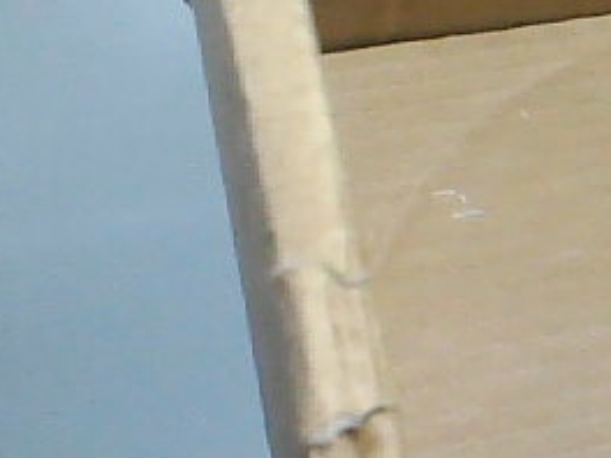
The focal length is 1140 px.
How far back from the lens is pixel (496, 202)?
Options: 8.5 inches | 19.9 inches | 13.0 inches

13.0 inches

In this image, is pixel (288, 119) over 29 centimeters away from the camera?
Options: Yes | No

No

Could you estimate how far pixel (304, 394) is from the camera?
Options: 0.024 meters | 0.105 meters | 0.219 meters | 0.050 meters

0.105 meters

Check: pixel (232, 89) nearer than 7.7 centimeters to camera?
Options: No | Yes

No

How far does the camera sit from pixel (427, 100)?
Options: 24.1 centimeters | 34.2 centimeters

34.2 centimeters

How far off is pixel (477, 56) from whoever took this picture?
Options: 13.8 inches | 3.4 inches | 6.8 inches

13.8 inches

